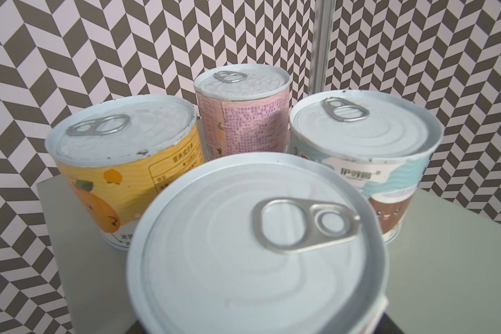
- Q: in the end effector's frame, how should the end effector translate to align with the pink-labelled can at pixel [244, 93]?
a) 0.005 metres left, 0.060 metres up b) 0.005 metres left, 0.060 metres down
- a
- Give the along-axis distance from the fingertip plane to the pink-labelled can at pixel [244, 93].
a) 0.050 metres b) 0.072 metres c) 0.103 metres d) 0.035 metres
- c
